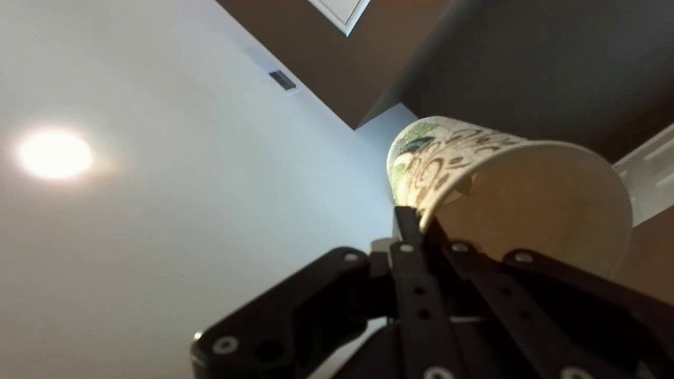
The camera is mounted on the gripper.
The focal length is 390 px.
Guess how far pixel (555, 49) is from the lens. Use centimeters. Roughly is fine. About 231 cm.
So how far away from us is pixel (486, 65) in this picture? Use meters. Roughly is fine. About 2.49 m.
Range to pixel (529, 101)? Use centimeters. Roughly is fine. About 249 cm.
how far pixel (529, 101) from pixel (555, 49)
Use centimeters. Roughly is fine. About 33 cm.
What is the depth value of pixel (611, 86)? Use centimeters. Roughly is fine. About 232 cm.
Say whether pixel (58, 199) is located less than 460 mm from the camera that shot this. No.
